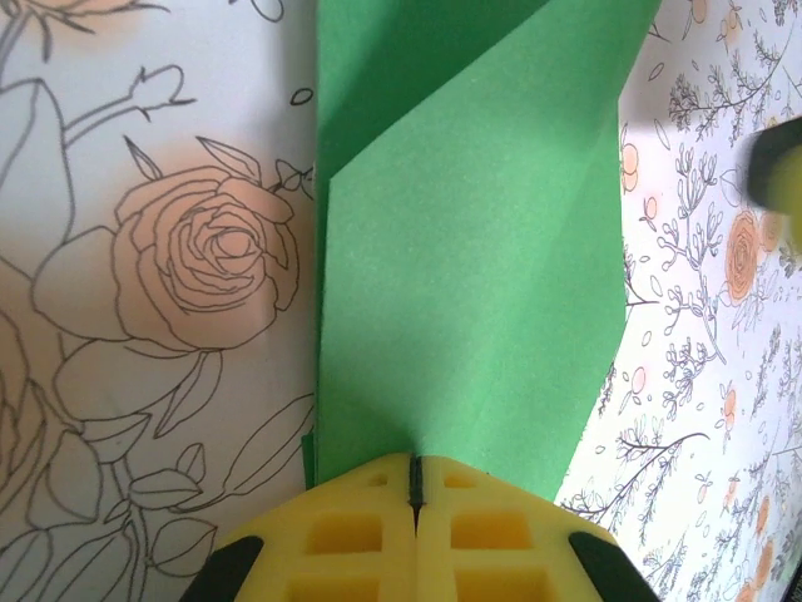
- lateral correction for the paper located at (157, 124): left 3.4 cm
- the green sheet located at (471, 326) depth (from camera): 9.1 cm
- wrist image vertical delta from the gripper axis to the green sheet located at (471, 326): up 2.8 cm
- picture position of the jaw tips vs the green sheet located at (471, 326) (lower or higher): lower
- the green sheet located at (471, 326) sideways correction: right 1.1 cm
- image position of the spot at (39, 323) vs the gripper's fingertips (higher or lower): higher
